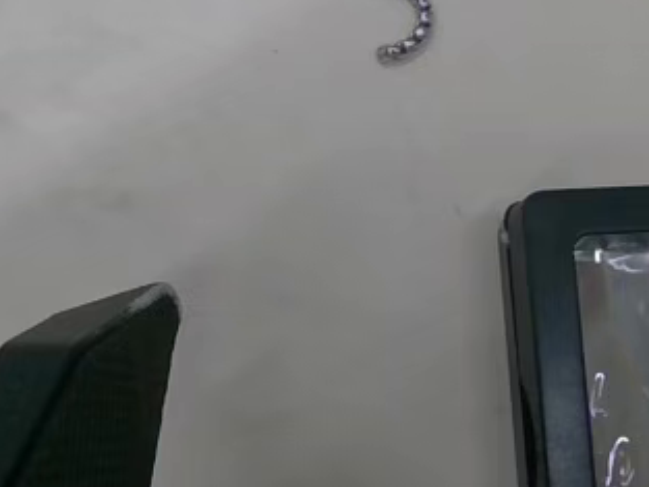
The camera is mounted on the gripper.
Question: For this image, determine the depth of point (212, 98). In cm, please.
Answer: The distance between the lens and point (212, 98) is 12.8 centimeters.

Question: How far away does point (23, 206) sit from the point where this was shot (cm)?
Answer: The range from the camera to point (23, 206) is 12.6 centimeters.

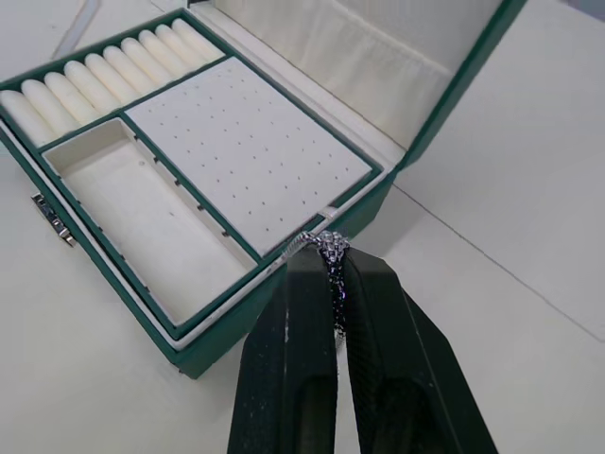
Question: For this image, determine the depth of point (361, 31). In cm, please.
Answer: The distance between the lens and point (361, 31) is 22.1 centimeters.

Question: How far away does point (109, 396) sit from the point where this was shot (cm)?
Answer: The range from the camera to point (109, 396) is 20.6 centimeters.

